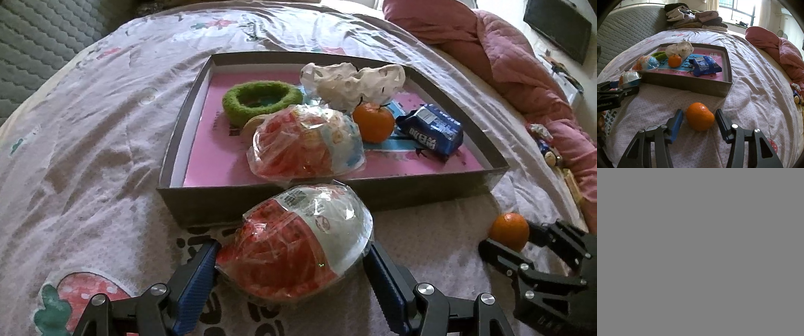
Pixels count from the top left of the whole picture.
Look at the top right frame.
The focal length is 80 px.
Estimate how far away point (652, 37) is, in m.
0.527
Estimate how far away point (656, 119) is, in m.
0.109
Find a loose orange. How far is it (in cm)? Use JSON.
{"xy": [700, 116], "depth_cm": 9.2}
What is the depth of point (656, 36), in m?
0.532
